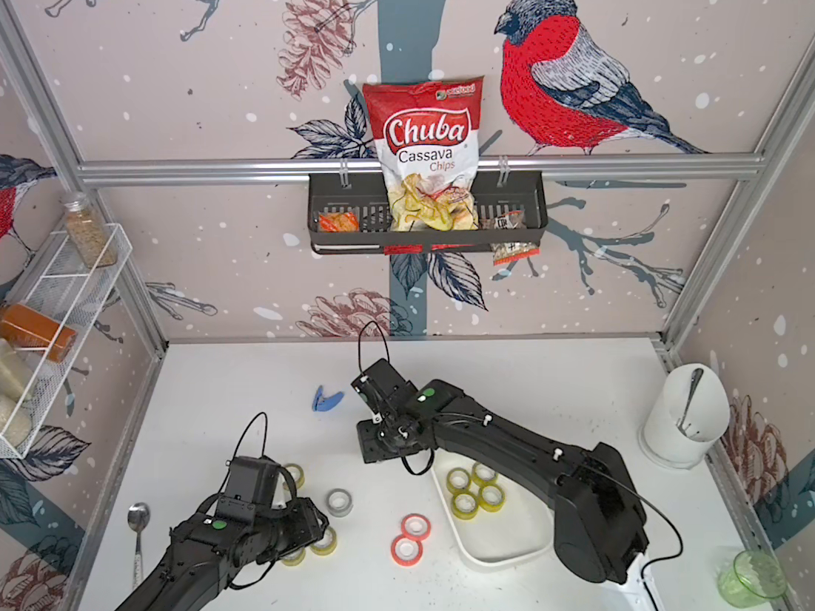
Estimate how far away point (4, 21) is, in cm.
75.5
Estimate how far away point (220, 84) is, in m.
0.86
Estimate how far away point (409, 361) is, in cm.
125.1
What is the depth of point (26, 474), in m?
0.84
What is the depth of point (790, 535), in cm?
92.3
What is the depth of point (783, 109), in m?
0.87
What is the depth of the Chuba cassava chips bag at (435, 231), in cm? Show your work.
Opposite edges: (394, 231), (476, 231)
Physical size ≈ 13.6 cm
Size in pixels = 476 - 394 = 82 px
Focal length ≈ 540 px
Depth = focal length × physical size / size in pixels = 540 × 13.6 / 82 = 89.6 cm
